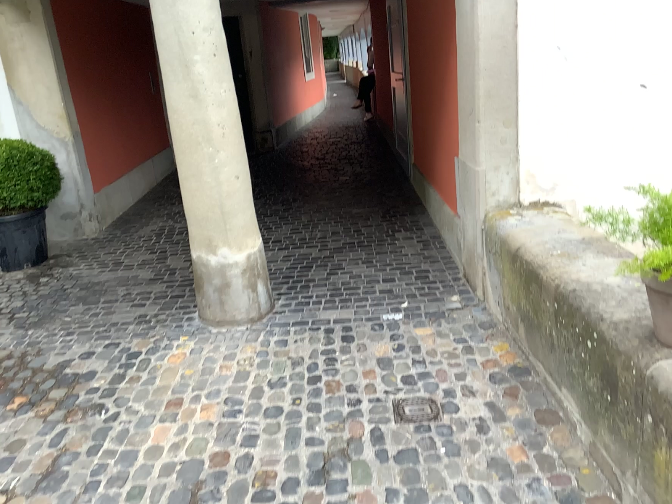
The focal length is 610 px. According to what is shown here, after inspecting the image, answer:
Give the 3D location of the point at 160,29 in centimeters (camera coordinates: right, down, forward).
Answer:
(-89, -112, 306)

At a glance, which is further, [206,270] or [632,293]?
[206,270]

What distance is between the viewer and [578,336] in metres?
2.18

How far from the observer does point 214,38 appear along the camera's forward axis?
3.13 m

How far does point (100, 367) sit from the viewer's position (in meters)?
3.30

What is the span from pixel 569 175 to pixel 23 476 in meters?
2.95

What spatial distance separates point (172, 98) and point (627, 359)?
7.96 feet

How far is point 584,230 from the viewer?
10.2 ft

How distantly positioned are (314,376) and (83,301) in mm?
2069

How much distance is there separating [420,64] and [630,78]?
2102 mm

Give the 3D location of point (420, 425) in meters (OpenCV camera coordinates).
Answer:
(0.36, 0.74, 2.61)

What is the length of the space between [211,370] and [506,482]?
1601mm

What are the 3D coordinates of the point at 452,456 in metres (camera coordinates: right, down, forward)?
(0.46, 0.80, 2.39)

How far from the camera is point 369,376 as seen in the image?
9.90 feet

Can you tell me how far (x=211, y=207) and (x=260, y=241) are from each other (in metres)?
0.40

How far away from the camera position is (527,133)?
10.5 feet

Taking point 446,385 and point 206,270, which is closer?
point 446,385

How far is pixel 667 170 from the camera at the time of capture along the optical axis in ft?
10.7

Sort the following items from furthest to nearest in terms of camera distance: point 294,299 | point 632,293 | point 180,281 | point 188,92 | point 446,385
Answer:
point 180,281 → point 294,299 → point 188,92 → point 446,385 → point 632,293

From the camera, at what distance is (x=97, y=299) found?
14.0 feet

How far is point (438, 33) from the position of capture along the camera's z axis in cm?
423

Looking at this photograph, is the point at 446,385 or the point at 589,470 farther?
the point at 446,385

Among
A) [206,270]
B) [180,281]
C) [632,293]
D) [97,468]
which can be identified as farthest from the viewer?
[180,281]
